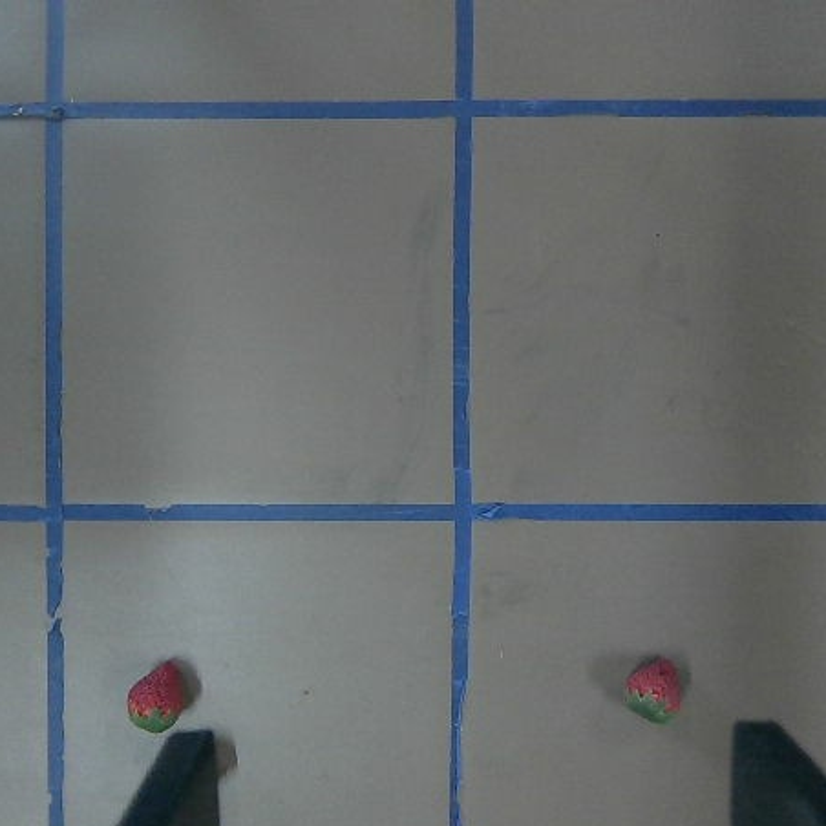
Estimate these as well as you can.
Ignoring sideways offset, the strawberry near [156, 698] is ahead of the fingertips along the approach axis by 12.1 inches.
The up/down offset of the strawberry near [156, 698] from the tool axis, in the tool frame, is 4.8 inches down.
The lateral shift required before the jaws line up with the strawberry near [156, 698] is 6.2 inches to the left.
